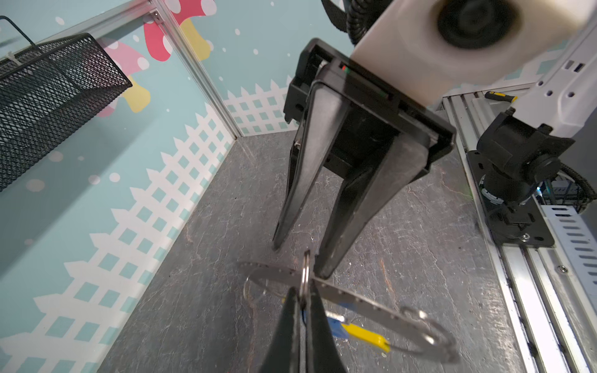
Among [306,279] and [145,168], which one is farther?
[145,168]

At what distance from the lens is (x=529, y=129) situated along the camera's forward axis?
0.281 meters

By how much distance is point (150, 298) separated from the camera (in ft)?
1.601

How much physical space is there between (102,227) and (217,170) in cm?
34.0

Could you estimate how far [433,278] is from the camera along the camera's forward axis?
13.25 inches

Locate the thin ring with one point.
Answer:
[305,271]

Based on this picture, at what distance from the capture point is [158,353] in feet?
1.324

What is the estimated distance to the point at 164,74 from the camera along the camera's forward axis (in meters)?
0.609

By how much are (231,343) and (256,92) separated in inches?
25.76

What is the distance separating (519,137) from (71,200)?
791mm

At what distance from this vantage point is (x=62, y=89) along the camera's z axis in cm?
39.1

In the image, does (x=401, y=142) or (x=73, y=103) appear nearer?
(x=401, y=142)

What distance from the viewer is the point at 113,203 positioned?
49.1 centimetres

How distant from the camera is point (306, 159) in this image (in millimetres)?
105

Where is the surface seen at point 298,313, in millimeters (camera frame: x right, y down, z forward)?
(-2, 45, 76)

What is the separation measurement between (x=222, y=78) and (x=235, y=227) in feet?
1.564

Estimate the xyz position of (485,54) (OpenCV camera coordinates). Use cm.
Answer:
(5.9, -3.8, 6.7)

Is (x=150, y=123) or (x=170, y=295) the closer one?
(x=170, y=295)
